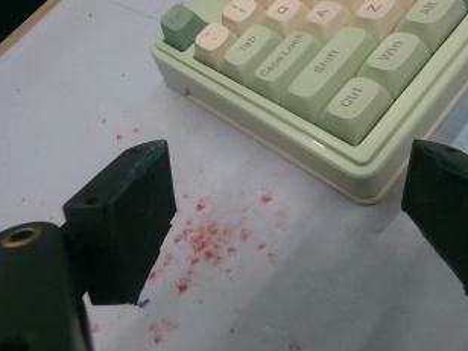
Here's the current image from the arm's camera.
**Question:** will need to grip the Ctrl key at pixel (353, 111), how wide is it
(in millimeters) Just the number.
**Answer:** 22

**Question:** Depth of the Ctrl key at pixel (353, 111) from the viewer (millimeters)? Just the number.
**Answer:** 111

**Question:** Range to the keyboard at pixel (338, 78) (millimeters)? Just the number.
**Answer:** 121

